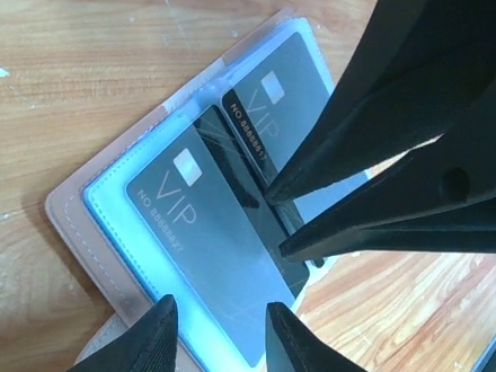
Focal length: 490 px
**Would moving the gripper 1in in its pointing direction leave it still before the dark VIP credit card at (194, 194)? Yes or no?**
yes

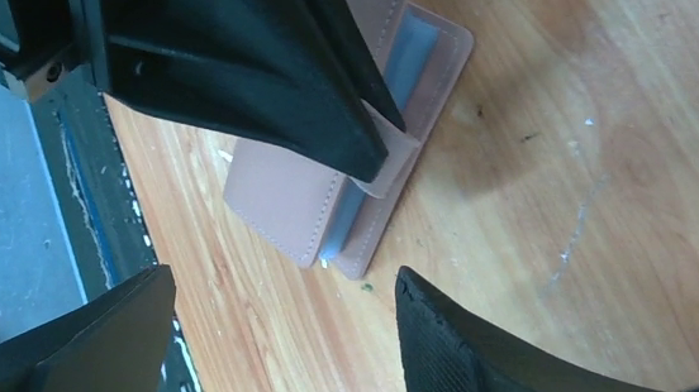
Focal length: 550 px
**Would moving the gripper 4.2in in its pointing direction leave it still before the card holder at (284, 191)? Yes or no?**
no

